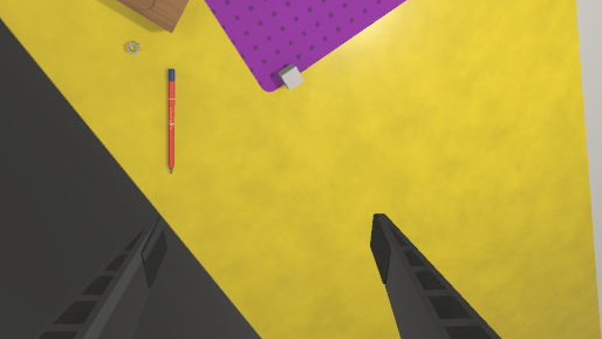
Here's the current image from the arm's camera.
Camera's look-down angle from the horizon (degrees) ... 61°
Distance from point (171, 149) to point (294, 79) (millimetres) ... 191 millimetres
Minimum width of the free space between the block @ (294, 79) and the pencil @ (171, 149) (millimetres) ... 133 millimetres
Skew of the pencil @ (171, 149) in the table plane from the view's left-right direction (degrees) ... 82°
